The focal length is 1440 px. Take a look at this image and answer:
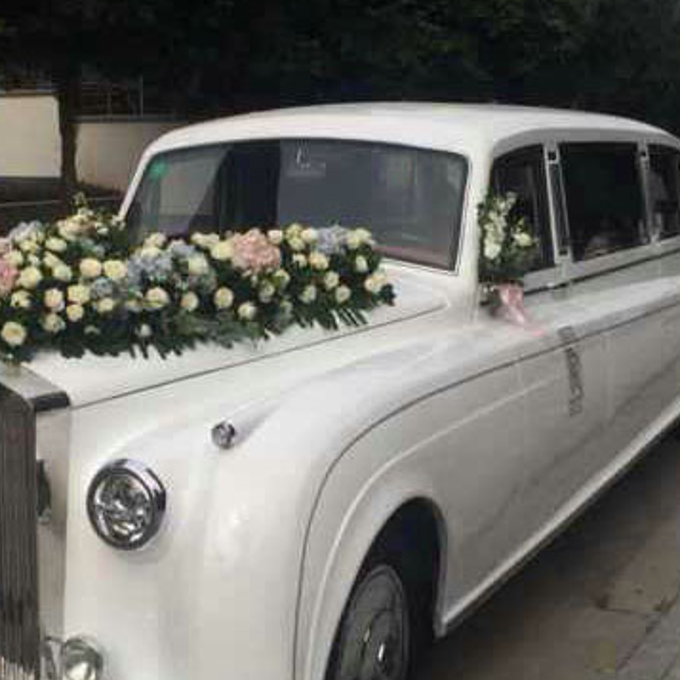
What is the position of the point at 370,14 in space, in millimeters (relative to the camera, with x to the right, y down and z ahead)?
(464, -5060, 22640)

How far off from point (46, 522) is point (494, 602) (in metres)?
2.63

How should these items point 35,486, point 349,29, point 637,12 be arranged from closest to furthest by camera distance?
1. point 35,486
2. point 349,29
3. point 637,12

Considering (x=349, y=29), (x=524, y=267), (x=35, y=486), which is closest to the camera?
(x=35, y=486)

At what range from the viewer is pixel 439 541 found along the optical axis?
413 centimetres

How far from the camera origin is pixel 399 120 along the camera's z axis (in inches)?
211

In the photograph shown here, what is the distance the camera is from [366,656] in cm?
375

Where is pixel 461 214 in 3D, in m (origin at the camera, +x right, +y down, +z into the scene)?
(0.42, -0.44, 5.05)

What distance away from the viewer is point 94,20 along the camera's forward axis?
17.3 m

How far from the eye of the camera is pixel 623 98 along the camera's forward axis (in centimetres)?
3954

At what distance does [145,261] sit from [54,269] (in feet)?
0.96

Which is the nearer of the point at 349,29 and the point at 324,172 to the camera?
the point at 324,172

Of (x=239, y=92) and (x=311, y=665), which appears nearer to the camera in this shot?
(x=311, y=665)

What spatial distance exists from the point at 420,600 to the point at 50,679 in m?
1.15

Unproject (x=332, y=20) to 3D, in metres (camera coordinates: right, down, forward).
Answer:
(-0.13, -4.89, 22.22)

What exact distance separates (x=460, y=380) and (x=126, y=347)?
102 cm

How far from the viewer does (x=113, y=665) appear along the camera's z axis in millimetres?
3362

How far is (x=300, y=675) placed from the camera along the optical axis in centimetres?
335

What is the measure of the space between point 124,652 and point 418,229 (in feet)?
7.26

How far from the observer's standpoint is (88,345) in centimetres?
378

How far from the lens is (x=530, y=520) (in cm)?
492

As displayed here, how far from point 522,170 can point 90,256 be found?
6.50 ft

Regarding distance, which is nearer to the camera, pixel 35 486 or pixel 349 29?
pixel 35 486
